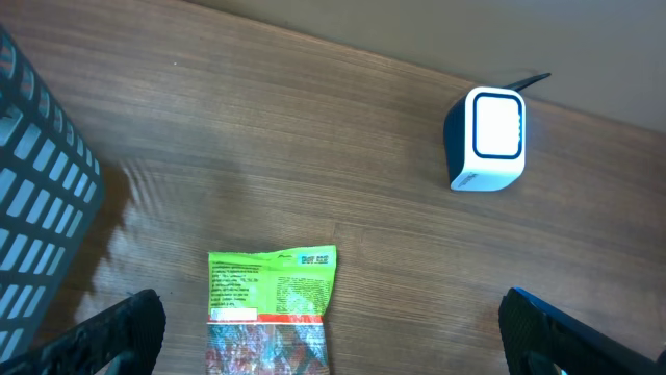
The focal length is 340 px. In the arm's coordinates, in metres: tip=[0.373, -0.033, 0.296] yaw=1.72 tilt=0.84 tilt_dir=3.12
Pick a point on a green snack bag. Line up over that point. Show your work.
Green snack bag: at (272, 286)
Going straight down, the gripper lands at: (280, 315)
Error right in the image ≈ -0.011 m
Error up in the image ≈ 0.029 m
Image right, in the arm's axes = (cos(yaw), sin(yaw)) = (cos(1.72), sin(1.72)) = (-0.149, 0.989)
Image up, in the arm's axes = (-sin(yaw), cos(yaw)) = (-0.989, -0.149)
Move = error right * image right + error up * image up = -0.011 * (-0.149, 0.989) + 0.029 * (-0.989, -0.149) = (-0.027, -0.015) m
Goal = tip + move = (0.373, -0.033) + (-0.027, -0.015) = (0.346, -0.048) m
Length of the move = sqrt((-0.027)^2 + (-0.015)^2) = 0.031 m
Lined up already (within 0.02 m)? 0.031 >= 0.02, so no
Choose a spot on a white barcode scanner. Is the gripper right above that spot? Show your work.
White barcode scanner: at (484, 123)
Going straight down, the gripper lands at: (280, 315)
Error right in the image ≈ 0.239 m
Error up in the image ≈ 0.231 m
Image right, in the arm's axes = (cos(yaw), sin(yaw)) = (cos(1.72), sin(1.72)) = (-0.149, 0.989)
Image up, in the arm's axes = (-sin(yaw), cos(yaw)) = (-0.989, -0.149)
Move = error right * image right + error up * image up = 0.239 * (-0.149, 0.989) + 0.231 * (-0.989, -0.149) = (-0.264, 0.202) m
Goal = tip + move = (0.373, -0.033) + (-0.264, 0.202) = (0.109, 0.169) m
Length of the move = sqrt((-0.264)^2 + 0.202^2) = 0.332 m
Lined up (within 0.02 m)? 0.332 >= 0.02, so no
